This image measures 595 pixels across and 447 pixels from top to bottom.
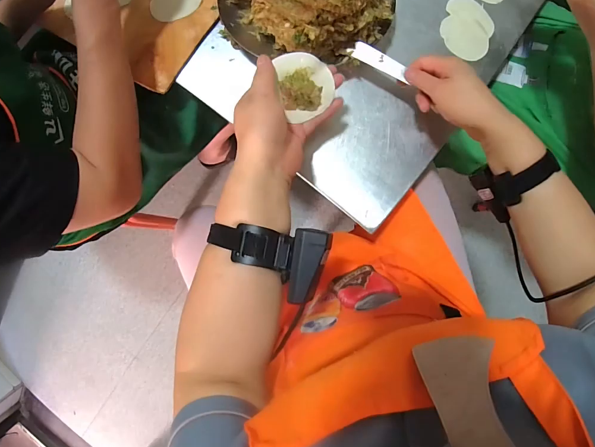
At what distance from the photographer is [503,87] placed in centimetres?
51.1

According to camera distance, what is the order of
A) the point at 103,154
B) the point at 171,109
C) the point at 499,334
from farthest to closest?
the point at 171,109 → the point at 103,154 → the point at 499,334

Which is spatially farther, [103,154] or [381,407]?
[103,154]

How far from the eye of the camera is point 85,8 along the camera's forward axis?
301 millimetres

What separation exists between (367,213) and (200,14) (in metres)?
0.358

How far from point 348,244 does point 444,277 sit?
18.2 cm

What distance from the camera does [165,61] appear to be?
17.32 inches

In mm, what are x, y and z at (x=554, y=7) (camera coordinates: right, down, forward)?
(502, -429, 485)

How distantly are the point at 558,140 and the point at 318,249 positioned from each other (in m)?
0.435

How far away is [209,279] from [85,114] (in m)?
0.232

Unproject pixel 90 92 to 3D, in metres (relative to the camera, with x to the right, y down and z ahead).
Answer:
(-0.223, -0.147, 0.335)

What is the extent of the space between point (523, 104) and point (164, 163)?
57.9cm

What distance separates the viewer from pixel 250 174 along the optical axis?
1.072 ft

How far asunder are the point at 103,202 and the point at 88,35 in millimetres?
194

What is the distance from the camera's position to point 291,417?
0.240 metres

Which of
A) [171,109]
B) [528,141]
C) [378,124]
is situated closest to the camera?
[528,141]

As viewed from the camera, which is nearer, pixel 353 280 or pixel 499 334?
pixel 499 334

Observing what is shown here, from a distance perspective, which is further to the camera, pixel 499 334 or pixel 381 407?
pixel 499 334

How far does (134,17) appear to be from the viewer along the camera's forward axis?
432 millimetres

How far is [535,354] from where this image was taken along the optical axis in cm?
21.0

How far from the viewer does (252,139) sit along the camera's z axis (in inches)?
12.78

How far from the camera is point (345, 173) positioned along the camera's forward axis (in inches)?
18.36

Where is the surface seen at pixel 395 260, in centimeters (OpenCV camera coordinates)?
(15.1, 5.6, 54.7)
